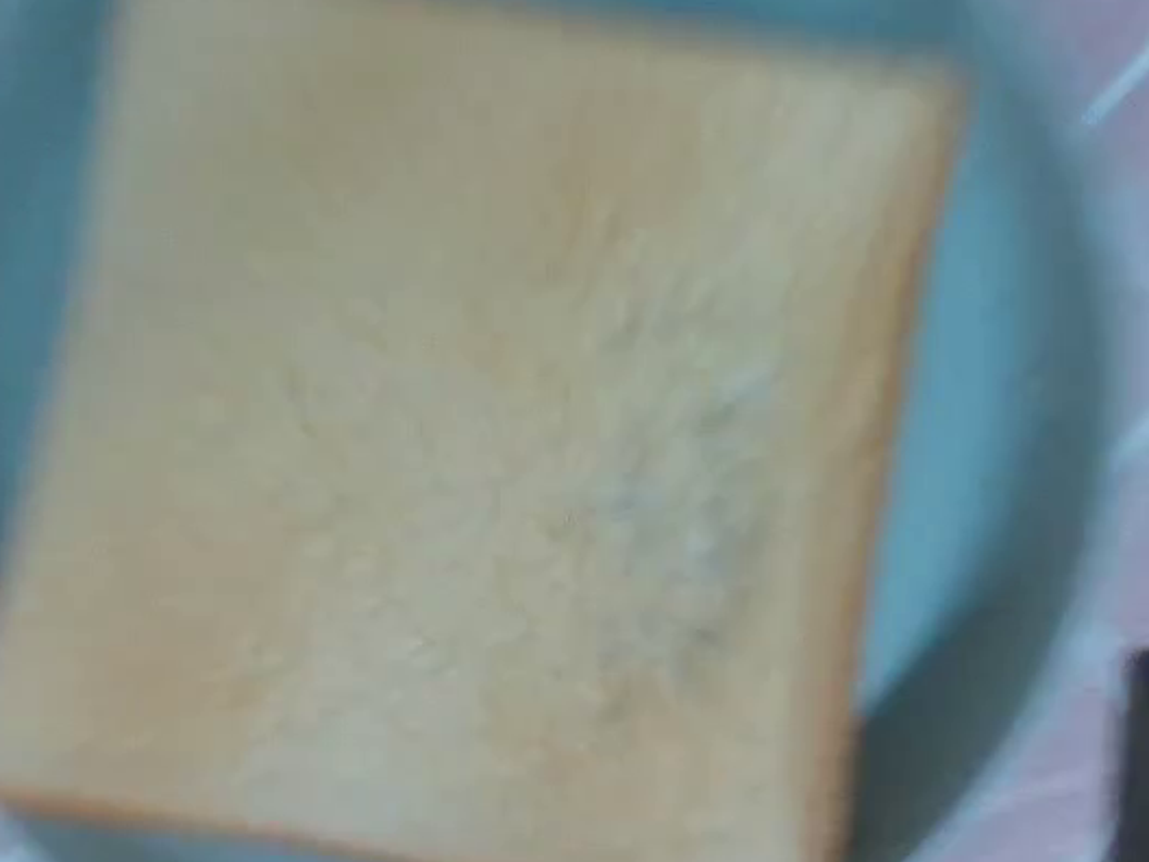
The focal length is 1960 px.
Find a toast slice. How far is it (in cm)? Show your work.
Pixel: (423, 621)
Edges: (57, 372), (877, 509)
Size in pixels = √((877 − 57)² + (509 − 372)²) = 831 px
Physical size ≈ 12.6 cm
Distance from the camera = focal length × physical size ÷ size in pixels = 1960 × 12.6 ÷ 831 = 29.7 cm
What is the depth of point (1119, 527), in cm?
33.9
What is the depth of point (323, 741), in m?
0.287
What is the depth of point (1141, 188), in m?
0.347
